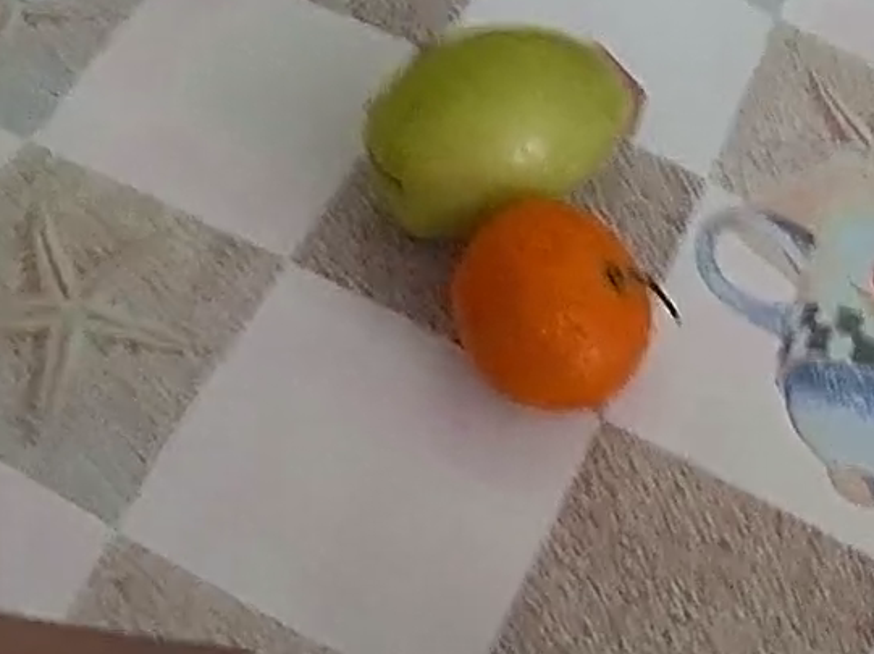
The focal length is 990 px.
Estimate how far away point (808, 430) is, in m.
0.18
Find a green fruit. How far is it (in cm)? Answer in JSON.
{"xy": [488, 118], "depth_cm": 16.0}
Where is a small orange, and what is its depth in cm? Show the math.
Pixel: (551, 309)
Endpoints: (475, 231), (626, 382)
Size in the image = sqrt((626 - 475)^2 + (382 - 231)^2) = 214 px
Real size: about 3.4 cm
Depth = focal length * real size / size in the image = 990 * 3.4 / 214 = 15.7 cm
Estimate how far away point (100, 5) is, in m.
0.20
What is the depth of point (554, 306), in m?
0.15
